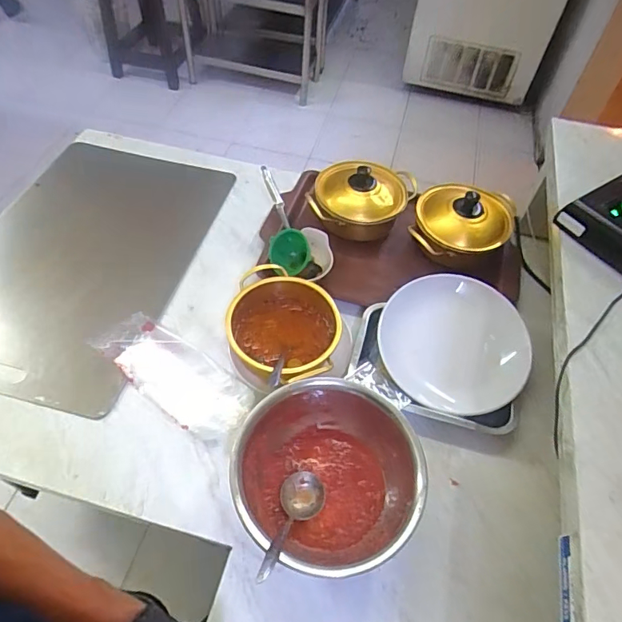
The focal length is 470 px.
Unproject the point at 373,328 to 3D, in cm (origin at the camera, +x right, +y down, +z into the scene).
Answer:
(10.4, 3.0, 77.5)

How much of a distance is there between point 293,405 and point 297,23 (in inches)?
83.48

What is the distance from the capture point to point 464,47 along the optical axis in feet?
7.372

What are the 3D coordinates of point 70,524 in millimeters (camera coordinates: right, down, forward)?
(-335, 297, 655)

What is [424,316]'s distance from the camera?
29.35 inches

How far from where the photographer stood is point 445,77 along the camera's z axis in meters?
2.377

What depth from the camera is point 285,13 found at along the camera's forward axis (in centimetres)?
212.5

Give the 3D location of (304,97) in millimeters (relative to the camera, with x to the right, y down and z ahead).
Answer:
(-35, -1090, 2393)

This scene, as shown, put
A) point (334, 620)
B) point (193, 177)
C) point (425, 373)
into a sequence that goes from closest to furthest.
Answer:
point (334, 620)
point (425, 373)
point (193, 177)

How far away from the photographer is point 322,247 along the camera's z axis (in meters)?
0.863

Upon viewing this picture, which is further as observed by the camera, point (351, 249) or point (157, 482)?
point (351, 249)

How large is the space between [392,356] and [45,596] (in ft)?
1.713

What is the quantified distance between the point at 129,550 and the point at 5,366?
343 mm

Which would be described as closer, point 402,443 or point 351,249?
point 402,443

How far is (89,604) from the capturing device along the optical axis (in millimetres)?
389

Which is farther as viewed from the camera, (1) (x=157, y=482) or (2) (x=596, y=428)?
(1) (x=157, y=482)

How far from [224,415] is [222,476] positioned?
0.088 m

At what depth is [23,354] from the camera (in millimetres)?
758

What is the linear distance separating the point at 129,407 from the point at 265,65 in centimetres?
212.5

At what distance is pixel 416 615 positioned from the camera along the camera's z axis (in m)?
0.570

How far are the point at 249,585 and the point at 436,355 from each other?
408 millimetres

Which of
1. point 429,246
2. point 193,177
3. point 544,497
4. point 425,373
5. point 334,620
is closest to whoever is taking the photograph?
point 334,620

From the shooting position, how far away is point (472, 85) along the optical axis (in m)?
2.356
